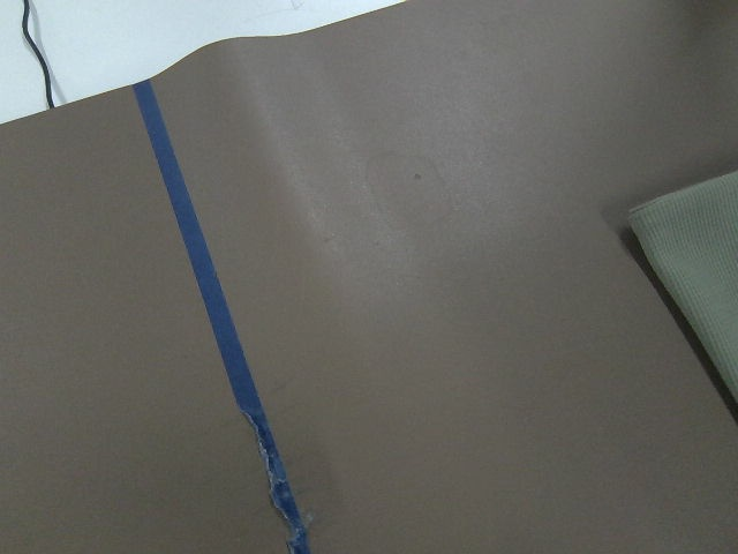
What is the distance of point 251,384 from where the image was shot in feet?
0.816

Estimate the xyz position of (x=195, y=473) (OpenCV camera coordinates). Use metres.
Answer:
(-0.076, 0.085, 0.235)

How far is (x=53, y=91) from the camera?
0.416 m

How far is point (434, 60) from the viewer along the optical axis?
1.046ft

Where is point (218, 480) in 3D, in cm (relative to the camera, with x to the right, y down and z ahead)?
(-6.6, 8.7, 23.4)

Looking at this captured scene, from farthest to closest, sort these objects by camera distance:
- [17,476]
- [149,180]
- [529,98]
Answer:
1. [529,98]
2. [149,180]
3. [17,476]

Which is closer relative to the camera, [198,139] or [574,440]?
[574,440]

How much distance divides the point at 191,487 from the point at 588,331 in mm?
197

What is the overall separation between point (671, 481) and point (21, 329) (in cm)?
30.8

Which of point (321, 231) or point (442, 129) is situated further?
point (442, 129)

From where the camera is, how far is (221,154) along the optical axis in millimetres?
292

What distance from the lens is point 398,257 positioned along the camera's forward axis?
27.3 centimetres

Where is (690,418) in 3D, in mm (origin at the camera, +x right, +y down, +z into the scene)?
(148, 64, 248)

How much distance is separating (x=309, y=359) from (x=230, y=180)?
10.7 centimetres

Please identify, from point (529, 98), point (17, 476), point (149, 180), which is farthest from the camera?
point (529, 98)

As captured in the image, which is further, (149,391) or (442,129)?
(442,129)

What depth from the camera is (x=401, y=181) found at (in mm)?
289

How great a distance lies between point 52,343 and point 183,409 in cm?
7.2

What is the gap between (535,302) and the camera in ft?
0.872

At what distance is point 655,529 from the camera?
230 mm

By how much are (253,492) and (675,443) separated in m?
0.191

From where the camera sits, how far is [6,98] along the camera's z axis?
41.3 centimetres

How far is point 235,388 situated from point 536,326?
0.481 feet
